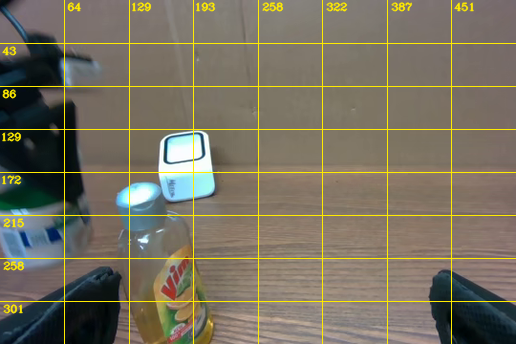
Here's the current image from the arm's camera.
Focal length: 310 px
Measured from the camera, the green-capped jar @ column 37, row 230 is 238 mm away.
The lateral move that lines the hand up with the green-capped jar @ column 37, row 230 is 191 mm to the left.
